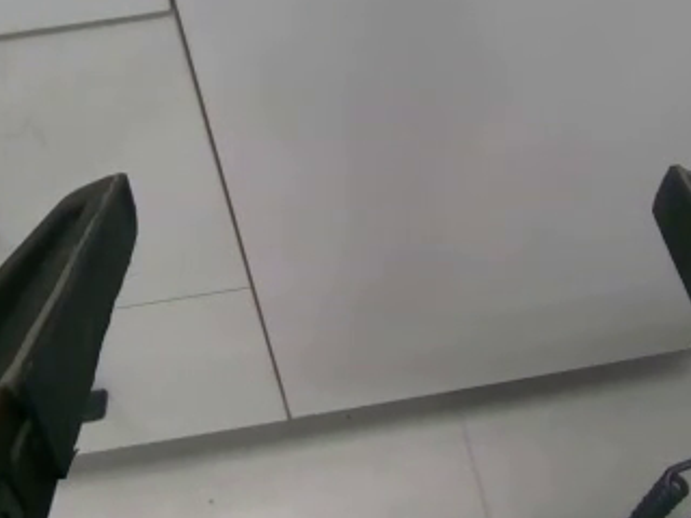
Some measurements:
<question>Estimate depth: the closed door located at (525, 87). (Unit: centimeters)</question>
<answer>35.8 cm</answer>
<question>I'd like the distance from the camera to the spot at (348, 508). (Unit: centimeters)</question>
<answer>70.3 cm</answer>
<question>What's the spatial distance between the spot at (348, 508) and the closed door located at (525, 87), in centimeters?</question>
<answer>48.6 cm</answer>
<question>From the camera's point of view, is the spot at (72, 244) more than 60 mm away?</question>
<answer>Yes</answer>
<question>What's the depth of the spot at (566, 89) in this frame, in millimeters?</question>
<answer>365 mm</answer>
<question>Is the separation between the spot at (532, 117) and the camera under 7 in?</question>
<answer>No</answer>
